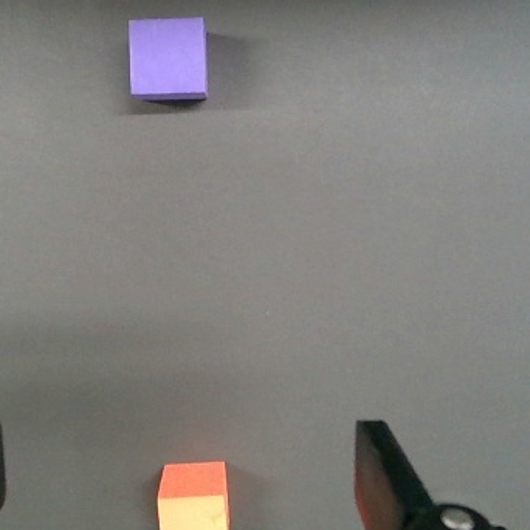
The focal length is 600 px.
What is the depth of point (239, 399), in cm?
58.4
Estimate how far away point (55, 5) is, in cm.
54.6
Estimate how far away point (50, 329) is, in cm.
58.3
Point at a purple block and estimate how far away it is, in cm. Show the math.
Location: (166, 45)
Edges: (166, 18), (169, 99)
Span in pixels = √((169 − 166)² + (99 − 18)²) = 81 px
True span ≈ 6.4 cm
Depth = focal length × true span ÷ span in pixels = 600 × 6.4 ÷ 81 = 47.4 cm
